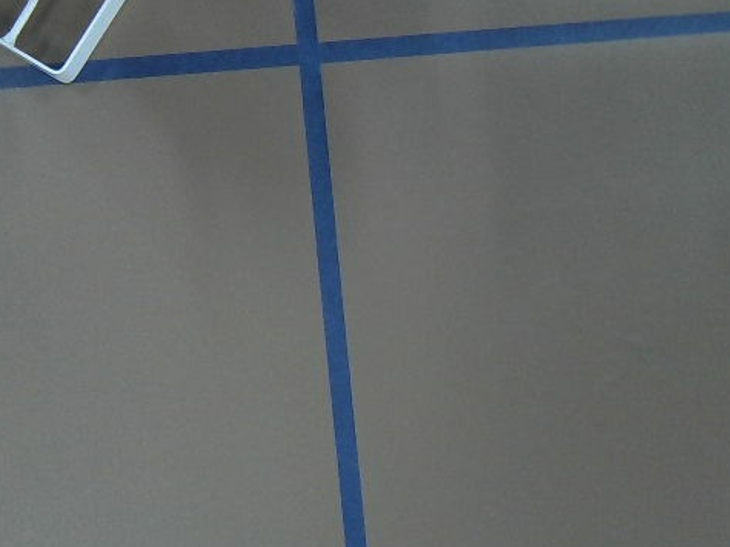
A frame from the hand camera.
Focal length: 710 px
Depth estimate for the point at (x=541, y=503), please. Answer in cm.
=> Approximately 34.1 centimeters
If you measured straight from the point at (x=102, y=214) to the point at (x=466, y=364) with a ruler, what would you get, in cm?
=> Approximately 18.4 centimeters
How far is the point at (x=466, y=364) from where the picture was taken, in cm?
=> Approximately 34.0 centimeters
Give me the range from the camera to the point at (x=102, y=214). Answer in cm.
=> Approximately 32.5 centimeters
